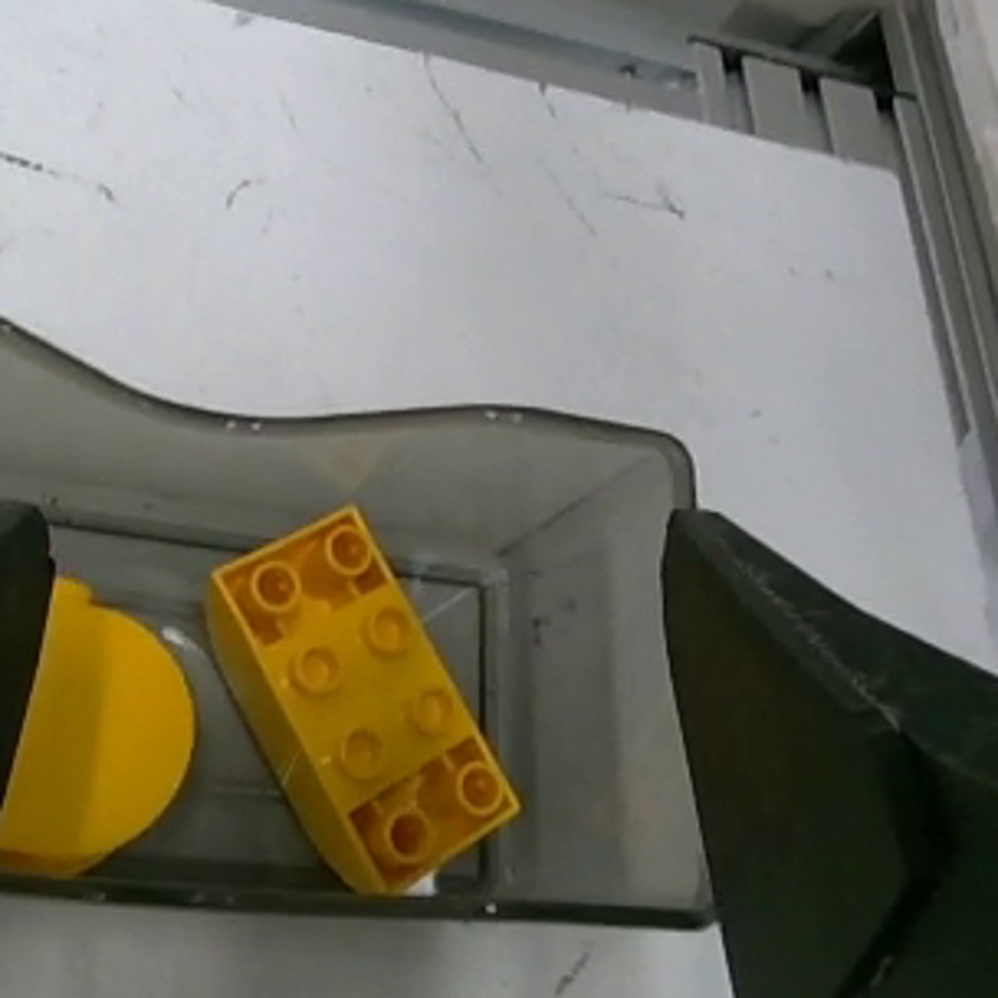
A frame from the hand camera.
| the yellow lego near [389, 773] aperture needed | 0.035 metres |
